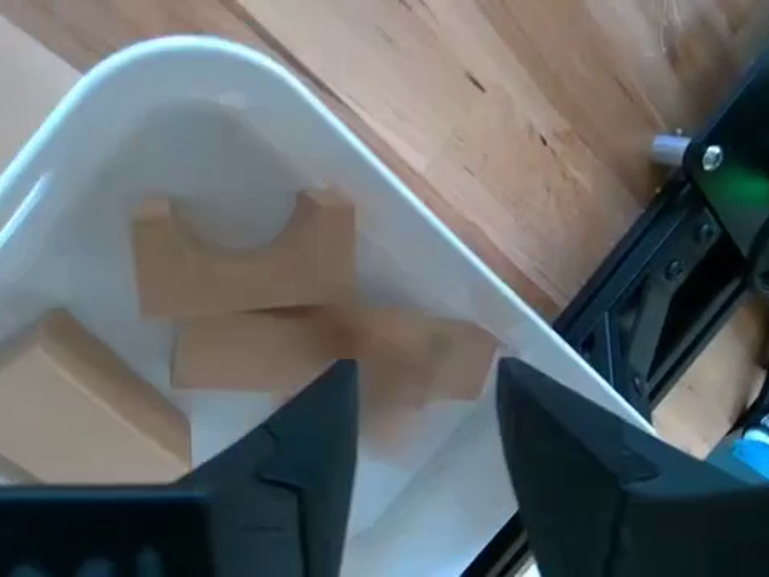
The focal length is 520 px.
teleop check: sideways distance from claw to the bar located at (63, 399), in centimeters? left by 9.9 cm
